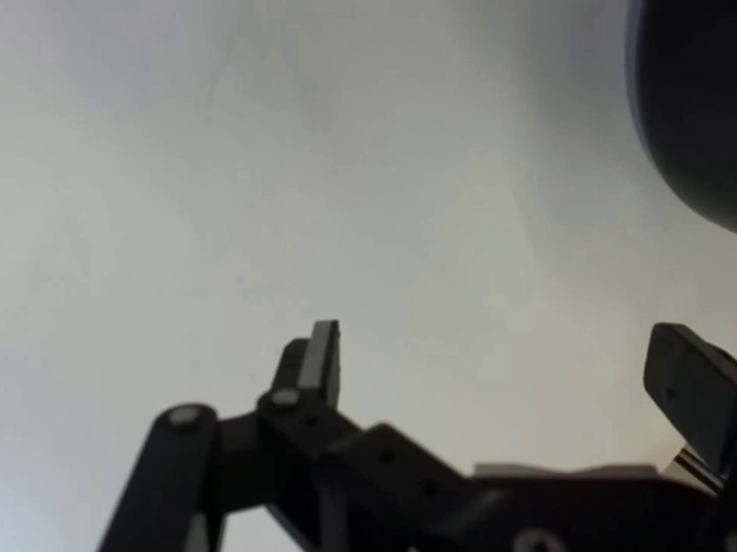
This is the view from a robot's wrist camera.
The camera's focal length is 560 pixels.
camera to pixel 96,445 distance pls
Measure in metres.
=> It's roughly 0.272 m from the lens.
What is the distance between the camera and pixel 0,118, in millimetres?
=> Depth: 210 mm.
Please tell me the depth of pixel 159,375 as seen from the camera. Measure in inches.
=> The depth is 10.7 in.
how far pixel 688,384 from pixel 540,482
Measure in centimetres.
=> The distance is about 6.8 cm.
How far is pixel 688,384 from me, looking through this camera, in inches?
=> Around 5.5 in.
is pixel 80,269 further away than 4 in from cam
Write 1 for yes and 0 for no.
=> 1
